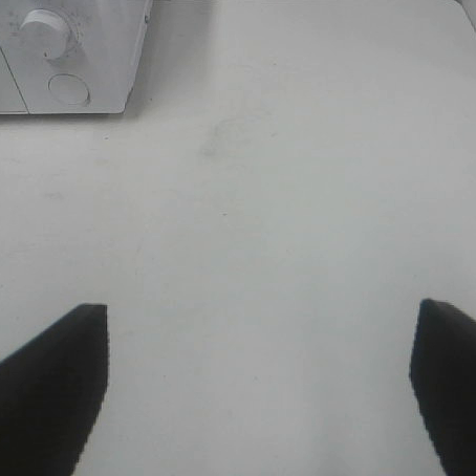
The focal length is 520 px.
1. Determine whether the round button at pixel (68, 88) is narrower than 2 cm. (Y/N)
N
